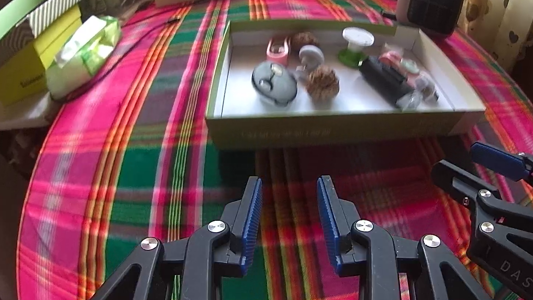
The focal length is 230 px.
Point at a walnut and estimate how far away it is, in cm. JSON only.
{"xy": [322, 86], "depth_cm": 17.5}
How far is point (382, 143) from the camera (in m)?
0.169
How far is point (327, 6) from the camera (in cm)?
35.8
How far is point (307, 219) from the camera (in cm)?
13.1
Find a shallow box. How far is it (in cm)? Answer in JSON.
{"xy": [240, 121], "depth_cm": 13.4}
